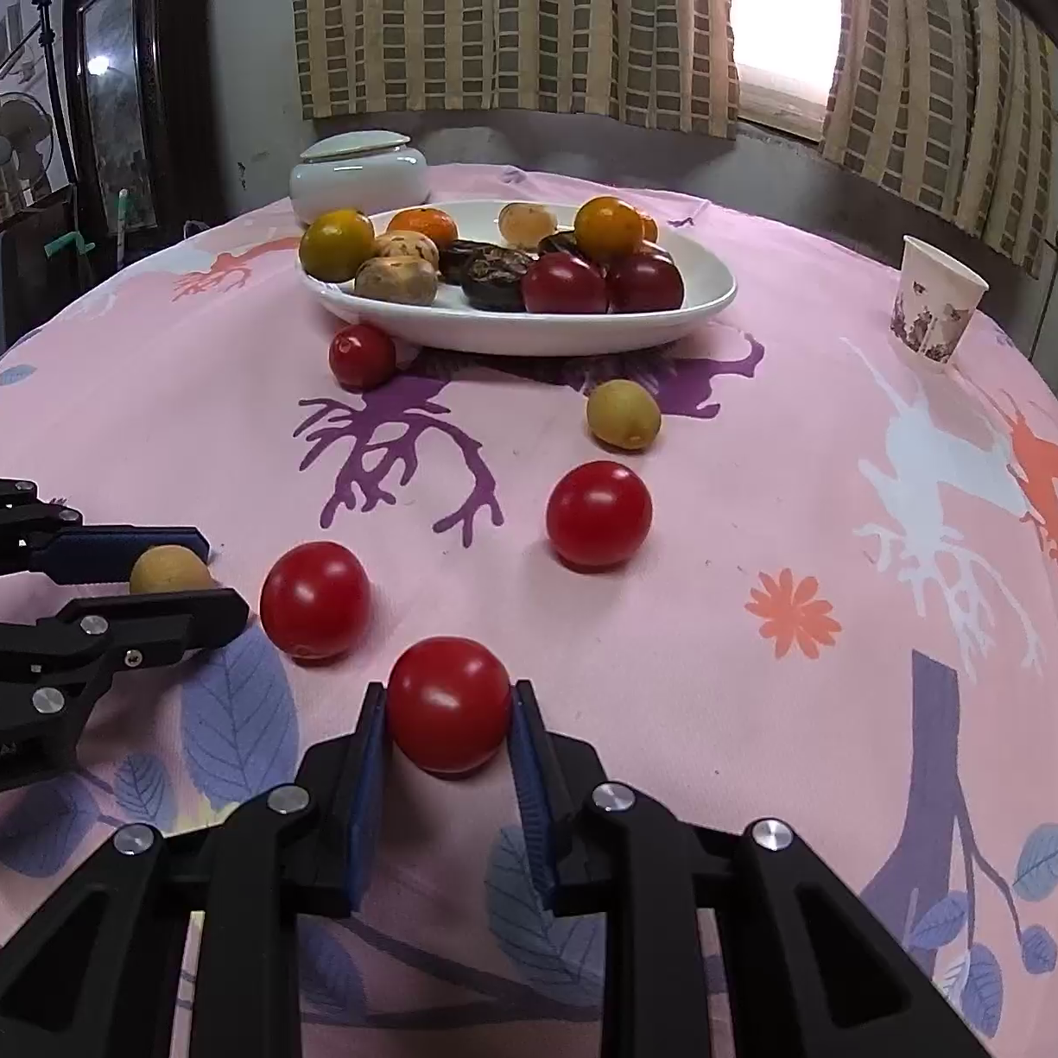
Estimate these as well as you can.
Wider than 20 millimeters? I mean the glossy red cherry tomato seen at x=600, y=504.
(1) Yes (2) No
1
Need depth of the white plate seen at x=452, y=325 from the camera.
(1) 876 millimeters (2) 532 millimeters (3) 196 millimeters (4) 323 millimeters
3
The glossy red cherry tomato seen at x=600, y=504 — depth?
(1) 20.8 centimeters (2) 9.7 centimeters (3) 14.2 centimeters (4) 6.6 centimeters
3
